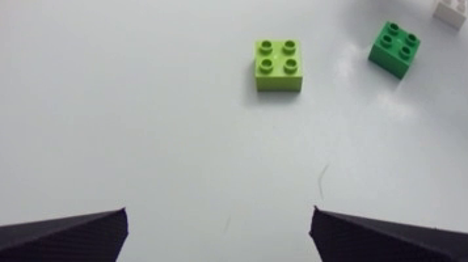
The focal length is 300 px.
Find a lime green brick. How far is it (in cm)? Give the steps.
Location: (278, 72)
Endpoints: (254, 65), (300, 65)
Size in pixels = 300 - 254 = 46 px
Real size ≈ 3.0 cm
Distance = focal length * real size / size in pixels = 300 * 3.0 / 46 = 19.6 cm
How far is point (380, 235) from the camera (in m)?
0.063
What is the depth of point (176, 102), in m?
0.215
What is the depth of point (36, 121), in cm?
23.8
